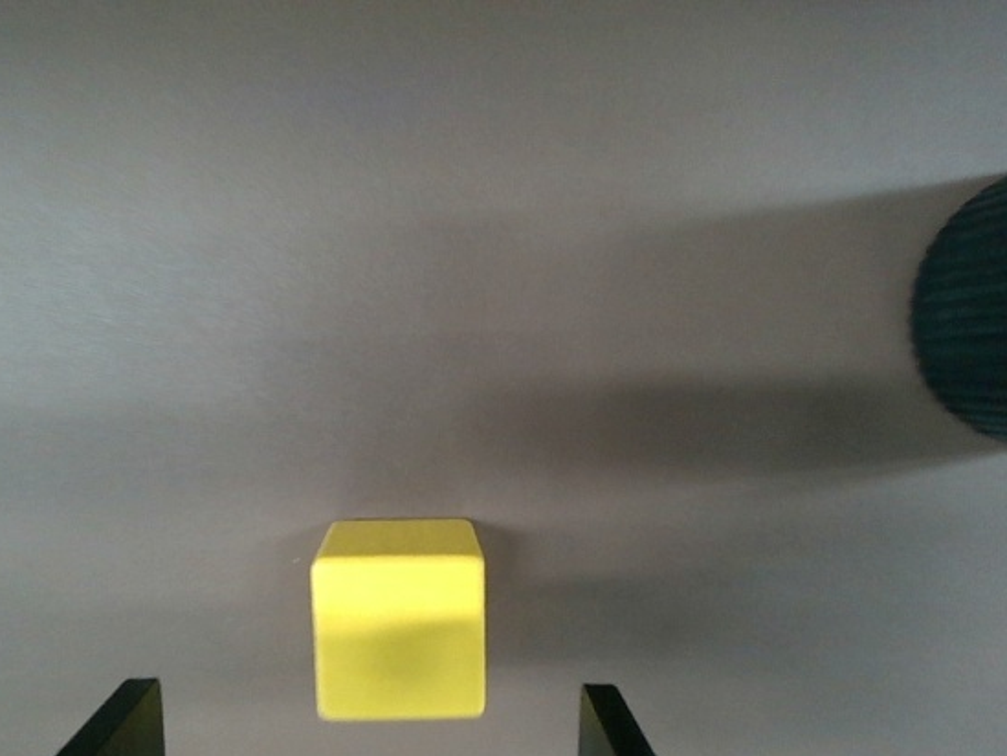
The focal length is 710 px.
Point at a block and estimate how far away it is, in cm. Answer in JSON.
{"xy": [397, 619], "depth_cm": 20.3}
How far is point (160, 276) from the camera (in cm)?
24.1
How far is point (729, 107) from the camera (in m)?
0.237
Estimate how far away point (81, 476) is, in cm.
24.9
